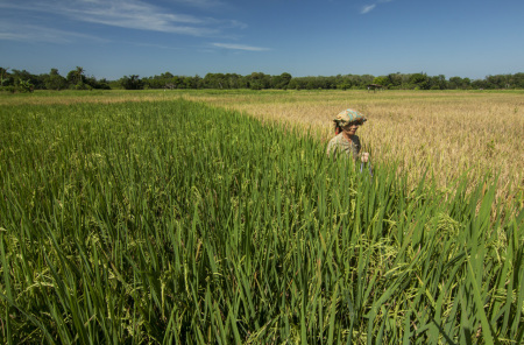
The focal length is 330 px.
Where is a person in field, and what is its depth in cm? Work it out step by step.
Pixel: (347, 136)
Edges: (346, 157), (349, 108)
Span in pixels = sqrt((349 - 346)**2 + (157 - 108)**2) = 49 px
True span ~ 48.5 cm
Depth = focal length * true span / span in pixels = 330 * 48.5 / 49 = 326.6 cm
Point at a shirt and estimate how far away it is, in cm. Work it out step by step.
Pixel: (344, 147)
Edges: (327, 147), (360, 146)
Span in pixels = sqrt((360 - 327)**2 + (147 - 146)**2) = 33 px
True span ~ 31.4 cm
Depth = focal length * true span / span in pixels = 330 * 31.4 / 33 = 314.0 cm
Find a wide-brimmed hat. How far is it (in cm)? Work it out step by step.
Pixel: (348, 118)
Edges: (333, 119), (365, 117)
Span in pixels = sqrt((365 - 333)**2 + (119 - 117)**2) = 32 px
True span ~ 30.9 cm
Depth = focal length * true span / span in pixels = 330 * 30.9 / 32 = 318.7 cm
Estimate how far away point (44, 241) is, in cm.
159.8
